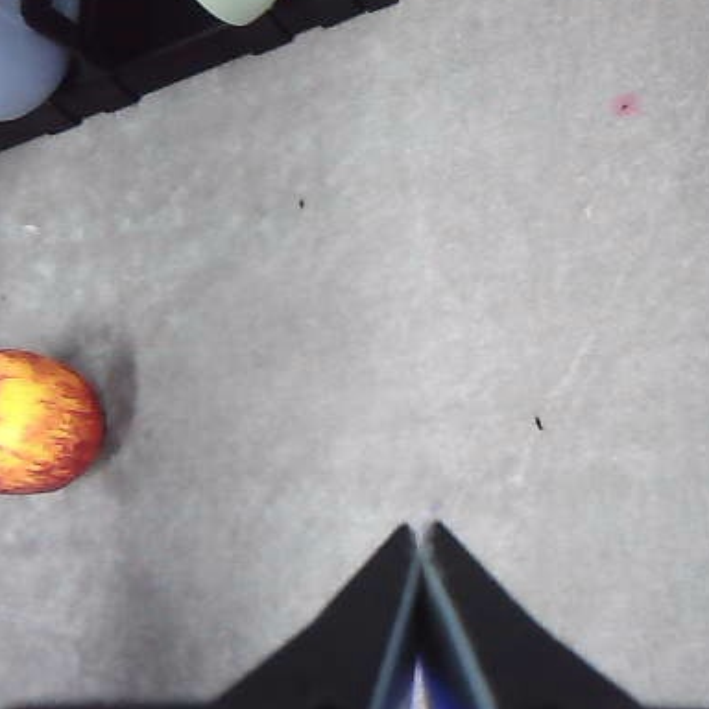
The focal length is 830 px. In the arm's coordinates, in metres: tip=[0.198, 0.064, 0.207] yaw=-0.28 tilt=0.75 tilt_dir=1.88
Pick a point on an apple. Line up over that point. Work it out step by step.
Apple: at (17, 423)
Spot straight below the gripper: (664, 566)
Error right in the picture ≈ -0.284 m
Error up in the picture ≈ 0.064 m
Picture right, in the arm's axes = (cos(yaw), sin(yaw)) = (cos(-0.28), sin(-0.28)) = (0.961, -0.276)
Picture up, in the arm's axes = (-sin(yaw), cos(yaw)) = (0.276, 0.961)
Move = error right × picture right + error up × picture up = -0.284 × (0.961, -0.276) + 0.064 × (0.276, 0.961) = (-0.255, 0.140) m
New position = tip + move = (0.198, 0.064) + (-0.255, 0.140) = (-0.057, 0.204) m
Distance to move = √((-0.255)² + 0.140²) = 0.291 m
Lined up before the move (within 0.02 m)? 0.291 ≥ 0.02, so no
